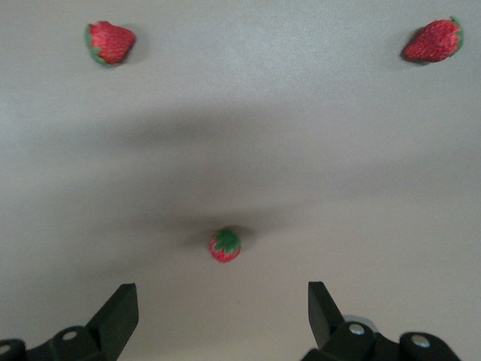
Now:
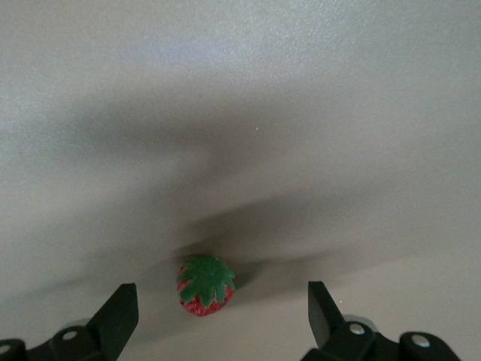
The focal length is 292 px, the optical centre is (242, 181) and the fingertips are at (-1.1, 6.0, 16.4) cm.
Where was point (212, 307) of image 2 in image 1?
[229, 257]
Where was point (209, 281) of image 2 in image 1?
[229, 243]
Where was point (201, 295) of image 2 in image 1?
[225, 249]
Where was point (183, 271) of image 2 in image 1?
[214, 237]
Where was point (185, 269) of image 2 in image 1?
[215, 236]
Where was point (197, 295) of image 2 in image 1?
[222, 249]
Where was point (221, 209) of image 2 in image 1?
[240, 204]
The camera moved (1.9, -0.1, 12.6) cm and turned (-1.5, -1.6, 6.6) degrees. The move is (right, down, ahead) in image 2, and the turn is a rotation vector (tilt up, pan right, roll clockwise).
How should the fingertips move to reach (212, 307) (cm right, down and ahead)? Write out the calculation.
In image 1: (229, 257)
Lens distortion: small
Corrected for the turn = (229, 257) rotated by (1.5, 1.6, -6.6) degrees = (246, 249)
Parallax in y = 249 - 307 = -58 px
Pixels from centre = 249 - 181 = 68 px
Depth = (focal length × move down - pixels from centre × move ahead) / parallax = (292 × (-0.1) - 68 × 12.6) / (-58) = (-29.2 - 856.8) / (-58) = -886 / (-58) = 15.3 cm
Right of the camera = (x - centre x) × depth / focal length = (212 - 242) × 15.3 / 292 = -1.6 cm
Down from the camera = (y - centre y) × depth / focal length = (307 - 181) × 15.3 / 292 = 6.6 cm
Offset = (right, down, depth) - fingertips = (-1.6, 6.6, 15.3) - (-1.1, 6.0, 16.4) = (-0.5, 0.6, -1.1) cm
Between the fingers? yes
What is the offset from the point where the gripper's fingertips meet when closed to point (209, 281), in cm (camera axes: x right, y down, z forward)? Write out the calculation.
In image 1: (229, 243)
Lens distortion: small
Corrected for the turn = (229, 243) rotated by (1.5, 1.6, -6.6) degrees = (244, 236)
Parallax in y = 236 - 281 = -45 px
Pixels from centre = 236 - 181 = 55 px
Depth = (focal length × move down - pixels from centre × move ahead) / parallax = (292 × (-0.1) - 55 × 12.6) / (-45) = (-29.2 - 693) / (-45) = -722.2 / (-45) = 16.0 cm
Right of the camera = (x - centre x) × depth / focal length = (209 - 242) × 16.0 / 292 = -1.8 cm
Down from the camera = (y - centre y) × depth / focal length = (281 - 181) × 16.0 / 292 = 5.5 cm
Offset = (right, down, depth) - fingertips = (-1.8, 5.5, 16.0) - (-1.1, 6.0, 16.4) = (-0.7, -0.5, -0.4) cm
Between the fingers? yes
